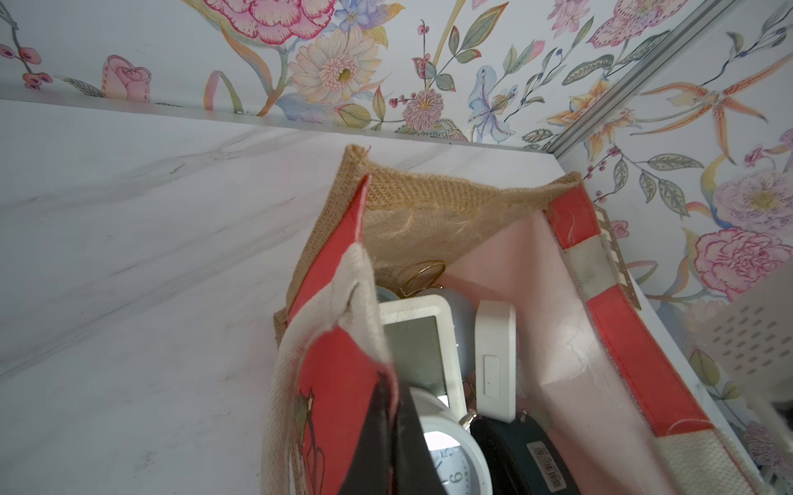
The lateral and vertical move bringing the gripper in line with the woven white handle near (343, 291) is 0.7 inches to the left and 1.1 inches up.
The woven white handle near (343, 291) is at a depth of 3.9 inches.
